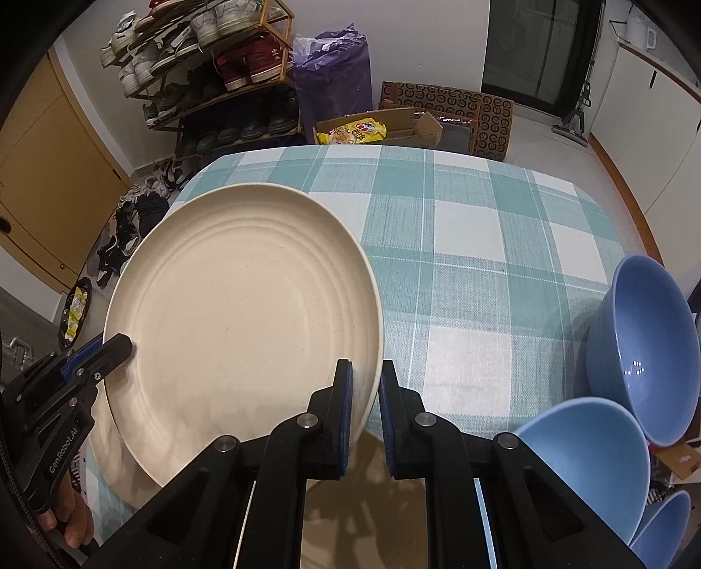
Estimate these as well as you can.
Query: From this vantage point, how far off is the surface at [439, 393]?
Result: approx. 20.0 centimeters
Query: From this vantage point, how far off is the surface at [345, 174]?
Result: approx. 31.5 centimeters
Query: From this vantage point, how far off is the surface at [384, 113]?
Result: approx. 65.3 centimeters
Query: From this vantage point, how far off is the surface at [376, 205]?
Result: approx. 28.6 centimeters
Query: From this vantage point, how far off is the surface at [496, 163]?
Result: approx. 31.0 centimeters
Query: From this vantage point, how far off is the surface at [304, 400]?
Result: approx. 13.1 centimeters
